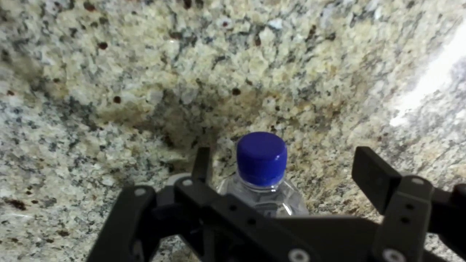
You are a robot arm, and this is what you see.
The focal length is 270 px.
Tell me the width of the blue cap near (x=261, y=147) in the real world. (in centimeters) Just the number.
2.9
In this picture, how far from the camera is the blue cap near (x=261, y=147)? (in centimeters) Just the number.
15.3
